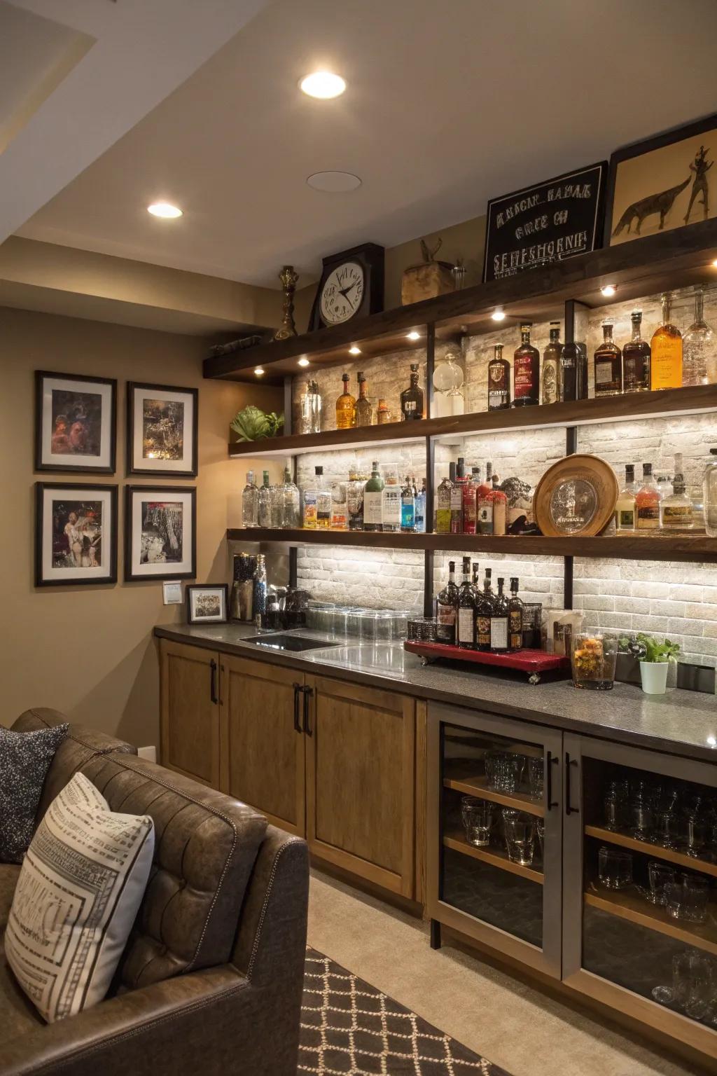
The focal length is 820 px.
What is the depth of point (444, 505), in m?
3.475
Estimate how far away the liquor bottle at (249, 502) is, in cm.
461.3
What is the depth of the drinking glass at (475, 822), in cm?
275.8
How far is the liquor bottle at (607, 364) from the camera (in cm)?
289.8
